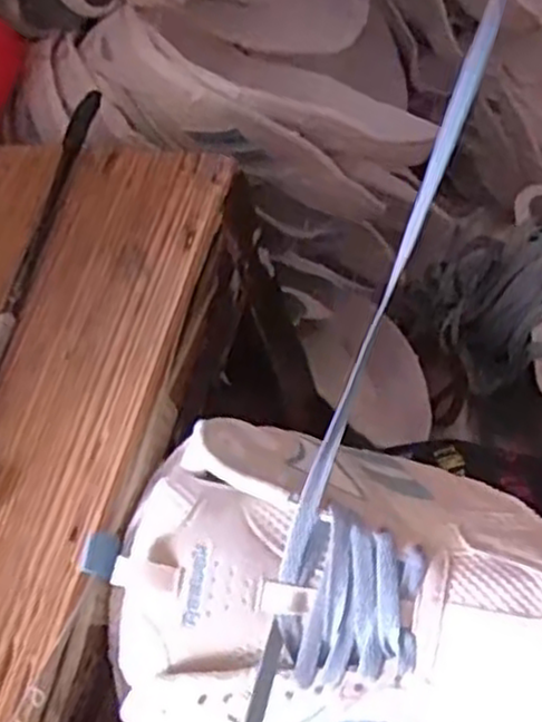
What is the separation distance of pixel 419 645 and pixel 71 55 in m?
0.394

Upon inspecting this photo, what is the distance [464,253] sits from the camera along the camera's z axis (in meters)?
0.887

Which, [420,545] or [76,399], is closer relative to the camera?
[420,545]

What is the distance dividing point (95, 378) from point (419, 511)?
163mm

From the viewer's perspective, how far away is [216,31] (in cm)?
58.5

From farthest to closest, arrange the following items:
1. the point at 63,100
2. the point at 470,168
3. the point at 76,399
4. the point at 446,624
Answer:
the point at 470,168 > the point at 63,100 > the point at 76,399 > the point at 446,624

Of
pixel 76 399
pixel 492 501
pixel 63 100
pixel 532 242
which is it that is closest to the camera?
pixel 492 501

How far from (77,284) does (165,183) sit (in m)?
0.071

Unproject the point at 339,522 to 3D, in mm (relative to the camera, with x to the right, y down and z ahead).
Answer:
(28, 64, 320)

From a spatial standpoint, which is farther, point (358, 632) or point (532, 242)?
point (532, 242)

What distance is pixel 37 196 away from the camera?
0.442 metres

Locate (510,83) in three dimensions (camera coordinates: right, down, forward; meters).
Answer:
(0.290, -0.336, 0.952)

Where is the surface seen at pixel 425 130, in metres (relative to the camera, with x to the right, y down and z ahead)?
(0.115, -0.169, 0.588)

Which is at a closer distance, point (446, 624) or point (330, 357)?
point (446, 624)

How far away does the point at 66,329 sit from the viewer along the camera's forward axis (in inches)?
15.88

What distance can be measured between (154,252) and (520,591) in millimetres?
240

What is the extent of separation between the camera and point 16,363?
1.288 ft

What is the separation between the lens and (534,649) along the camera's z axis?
11.51 inches

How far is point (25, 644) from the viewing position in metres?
0.327

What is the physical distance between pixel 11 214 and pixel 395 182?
33.8 centimetres

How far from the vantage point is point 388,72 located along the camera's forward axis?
0.781m

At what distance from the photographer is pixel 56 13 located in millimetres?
528

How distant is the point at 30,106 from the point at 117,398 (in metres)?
0.219
